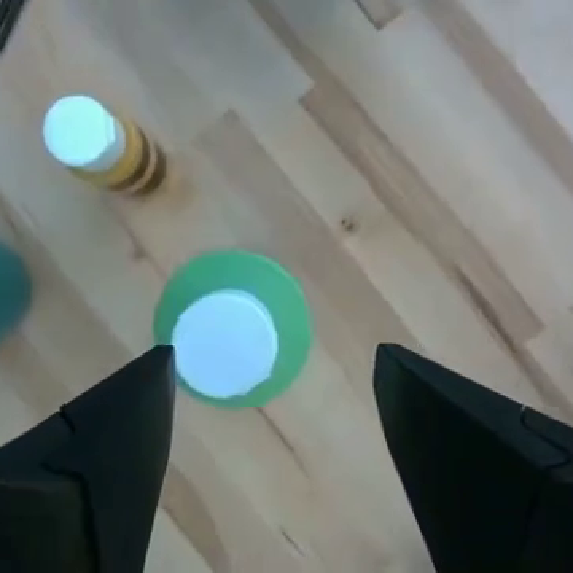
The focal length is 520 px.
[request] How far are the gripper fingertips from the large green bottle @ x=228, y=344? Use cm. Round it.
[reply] 3
